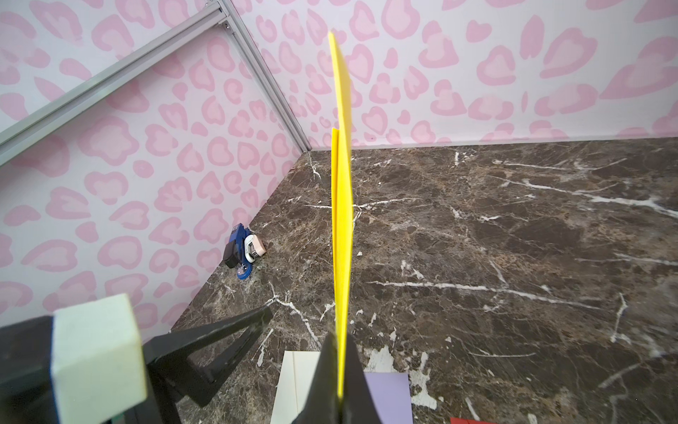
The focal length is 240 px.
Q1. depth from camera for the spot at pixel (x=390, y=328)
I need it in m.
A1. Depth: 0.345m.

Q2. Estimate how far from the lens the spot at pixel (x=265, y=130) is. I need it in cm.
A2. 71.2cm, roughly.

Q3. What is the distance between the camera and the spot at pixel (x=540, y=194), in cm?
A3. 37.2cm or so.

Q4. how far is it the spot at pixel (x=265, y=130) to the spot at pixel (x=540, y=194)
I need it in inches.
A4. Best guess: 26.1in.

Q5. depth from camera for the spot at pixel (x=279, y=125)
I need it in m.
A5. About 0.745m from the camera.

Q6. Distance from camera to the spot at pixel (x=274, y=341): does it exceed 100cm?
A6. no

